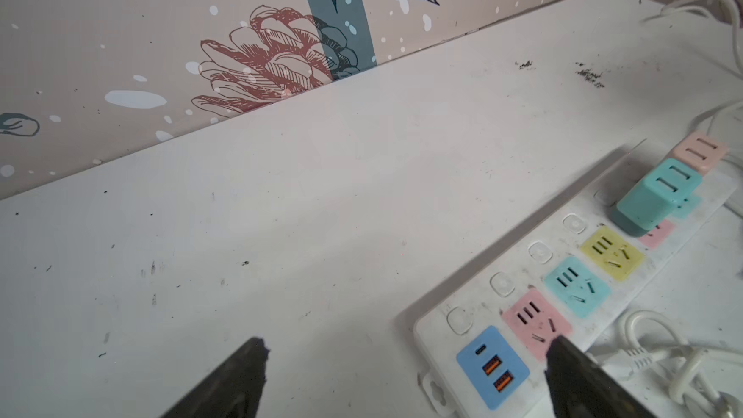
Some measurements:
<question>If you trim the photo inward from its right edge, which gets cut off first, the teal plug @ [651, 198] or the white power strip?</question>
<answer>The teal plug</answer>
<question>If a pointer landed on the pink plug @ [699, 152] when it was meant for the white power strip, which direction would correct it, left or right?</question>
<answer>Left</answer>
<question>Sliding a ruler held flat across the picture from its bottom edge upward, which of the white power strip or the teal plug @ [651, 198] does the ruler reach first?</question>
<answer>The white power strip</answer>
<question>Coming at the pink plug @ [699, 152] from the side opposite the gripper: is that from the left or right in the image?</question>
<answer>Right</answer>
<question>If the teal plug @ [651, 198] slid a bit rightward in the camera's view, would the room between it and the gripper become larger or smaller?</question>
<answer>Larger</answer>
